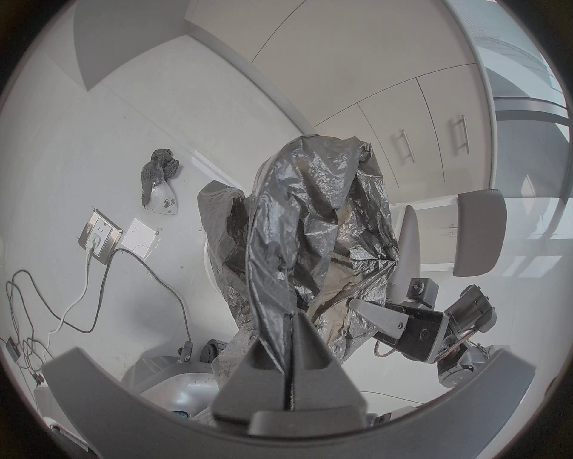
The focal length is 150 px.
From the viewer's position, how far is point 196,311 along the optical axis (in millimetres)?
431

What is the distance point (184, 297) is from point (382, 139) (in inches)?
35.83

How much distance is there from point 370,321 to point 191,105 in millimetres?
728

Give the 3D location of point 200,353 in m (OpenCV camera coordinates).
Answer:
(-0.313, 0.451, 0.418)

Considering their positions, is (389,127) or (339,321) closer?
(339,321)

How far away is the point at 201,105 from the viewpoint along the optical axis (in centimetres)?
42.2

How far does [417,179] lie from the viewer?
0.548m

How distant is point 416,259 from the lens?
1.452 feet

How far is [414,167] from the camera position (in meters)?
0.511

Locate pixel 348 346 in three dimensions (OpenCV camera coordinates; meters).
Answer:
(0.065, 0.123, 0.132)

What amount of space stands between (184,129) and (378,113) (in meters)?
0.669

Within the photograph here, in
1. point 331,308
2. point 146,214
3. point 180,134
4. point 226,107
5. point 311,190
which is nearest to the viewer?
point 311,190

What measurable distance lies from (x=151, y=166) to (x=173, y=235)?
0.205 metres

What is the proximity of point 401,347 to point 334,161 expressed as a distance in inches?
7.15

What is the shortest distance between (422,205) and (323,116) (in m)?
0.510

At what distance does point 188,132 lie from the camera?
1.343 ft

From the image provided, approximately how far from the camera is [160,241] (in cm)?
37.6

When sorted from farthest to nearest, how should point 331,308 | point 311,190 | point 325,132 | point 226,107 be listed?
point 325,132 → point 226,107 → point 331,308 → point 311,190

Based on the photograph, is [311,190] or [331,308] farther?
[331,308]

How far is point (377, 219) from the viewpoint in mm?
122

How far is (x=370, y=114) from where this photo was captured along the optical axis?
0.434m

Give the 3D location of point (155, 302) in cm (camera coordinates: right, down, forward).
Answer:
(-39.9, 22.4, 35.6)

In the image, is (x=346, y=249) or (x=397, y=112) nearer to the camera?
(x=346, y=249)
